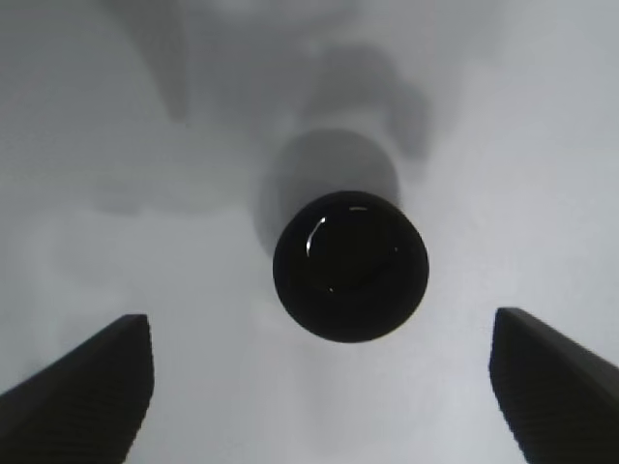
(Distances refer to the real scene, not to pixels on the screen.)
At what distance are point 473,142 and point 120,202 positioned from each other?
0.432 ft

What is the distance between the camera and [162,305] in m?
0.193

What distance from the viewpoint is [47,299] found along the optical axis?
0.635 ft

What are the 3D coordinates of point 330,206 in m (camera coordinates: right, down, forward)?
(0.007, -0.003, 0.163)

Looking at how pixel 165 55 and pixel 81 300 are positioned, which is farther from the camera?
pixel 81 300

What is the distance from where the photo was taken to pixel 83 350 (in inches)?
3.82

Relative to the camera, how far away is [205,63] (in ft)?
0.555

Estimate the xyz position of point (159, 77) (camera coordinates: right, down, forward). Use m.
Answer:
(-0.053, -0.048, 0.171)

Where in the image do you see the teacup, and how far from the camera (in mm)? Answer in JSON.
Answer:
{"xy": [350, 266], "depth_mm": 174}

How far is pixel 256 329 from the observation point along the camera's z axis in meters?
0.194

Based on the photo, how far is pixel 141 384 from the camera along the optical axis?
113mm

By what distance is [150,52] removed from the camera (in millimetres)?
169

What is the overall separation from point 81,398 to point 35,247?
121 millimetres

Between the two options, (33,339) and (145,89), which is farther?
(33,339)

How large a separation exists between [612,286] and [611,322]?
0.049 ft

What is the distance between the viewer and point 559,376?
9.0 centimetres

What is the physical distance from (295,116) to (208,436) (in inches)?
5.48
